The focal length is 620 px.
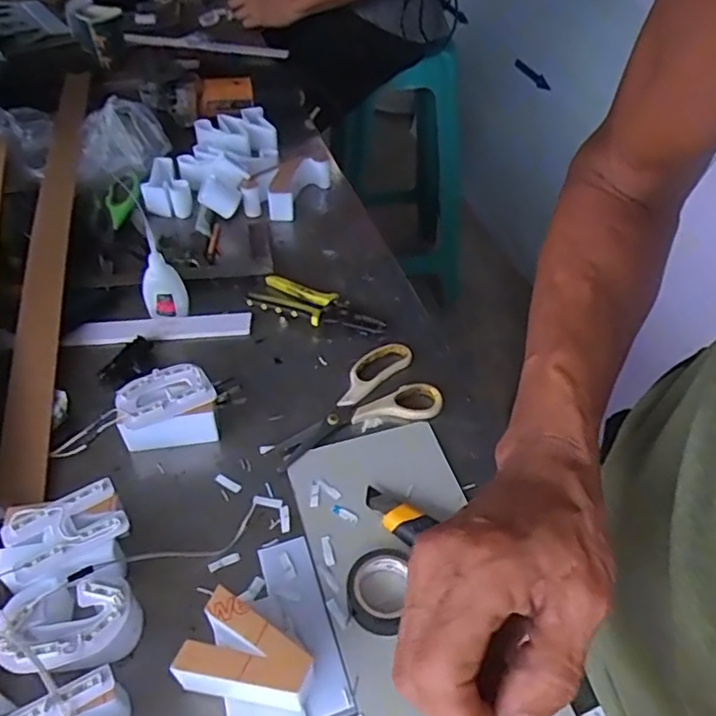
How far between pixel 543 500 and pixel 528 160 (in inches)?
65.74

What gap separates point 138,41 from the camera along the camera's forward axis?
1167 millimetres

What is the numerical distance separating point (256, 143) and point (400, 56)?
573 mm

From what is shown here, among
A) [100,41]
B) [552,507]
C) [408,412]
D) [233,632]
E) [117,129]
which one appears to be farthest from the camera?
[100,41]

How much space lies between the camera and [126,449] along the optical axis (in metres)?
0.568

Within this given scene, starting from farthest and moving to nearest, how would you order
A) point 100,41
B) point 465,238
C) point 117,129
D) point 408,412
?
point 465,238, point 100,41, point 117,129, point 408,412

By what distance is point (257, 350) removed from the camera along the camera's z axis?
2.176 ft

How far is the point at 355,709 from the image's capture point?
1.379ft

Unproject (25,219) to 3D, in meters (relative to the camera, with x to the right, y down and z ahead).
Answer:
(-0.388, -0.161, 0.723)

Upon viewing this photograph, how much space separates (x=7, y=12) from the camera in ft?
4.239

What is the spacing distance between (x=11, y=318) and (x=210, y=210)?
0.877ft

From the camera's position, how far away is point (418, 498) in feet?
1.763

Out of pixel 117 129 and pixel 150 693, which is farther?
pixel 117 129

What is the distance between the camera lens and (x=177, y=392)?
570mm

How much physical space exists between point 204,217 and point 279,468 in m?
0.379

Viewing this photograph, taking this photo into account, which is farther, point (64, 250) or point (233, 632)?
point (64, 250)

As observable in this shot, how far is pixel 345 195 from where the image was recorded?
900 millimetres

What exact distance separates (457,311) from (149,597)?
1397 millimetres

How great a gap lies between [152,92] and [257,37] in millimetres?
409

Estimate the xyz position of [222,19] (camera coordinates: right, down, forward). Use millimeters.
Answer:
(-286, -717, 1314)

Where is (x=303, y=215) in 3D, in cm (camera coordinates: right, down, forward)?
(-7.5, -19.8, 86.2)

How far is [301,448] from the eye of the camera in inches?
22.37

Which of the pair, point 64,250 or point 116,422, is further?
point 64,250
